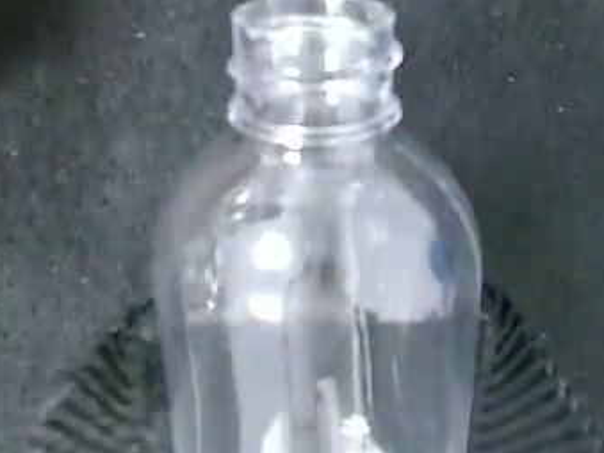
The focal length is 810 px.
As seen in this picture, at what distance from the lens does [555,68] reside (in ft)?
0.49

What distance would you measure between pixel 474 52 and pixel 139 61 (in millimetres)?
63

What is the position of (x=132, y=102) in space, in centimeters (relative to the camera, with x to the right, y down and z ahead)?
(-3.2, -2.3, 15.4)

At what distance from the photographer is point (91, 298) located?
0.16 meters

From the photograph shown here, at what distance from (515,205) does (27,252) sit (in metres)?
0.09

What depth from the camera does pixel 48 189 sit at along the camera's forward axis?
15.6cm

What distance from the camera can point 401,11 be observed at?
150 mm

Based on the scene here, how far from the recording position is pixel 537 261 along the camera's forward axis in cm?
15.6

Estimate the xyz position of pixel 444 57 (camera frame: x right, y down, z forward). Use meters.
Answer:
(0.027, -0.032, 0.151)

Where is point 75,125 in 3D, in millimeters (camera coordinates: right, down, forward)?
(-42, -19, 155)

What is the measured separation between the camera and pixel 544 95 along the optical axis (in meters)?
0.15

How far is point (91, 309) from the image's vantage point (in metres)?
0.16

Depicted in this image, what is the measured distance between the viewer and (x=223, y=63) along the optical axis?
152 mm

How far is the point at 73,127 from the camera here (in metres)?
0.15

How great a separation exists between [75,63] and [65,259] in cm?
3.7
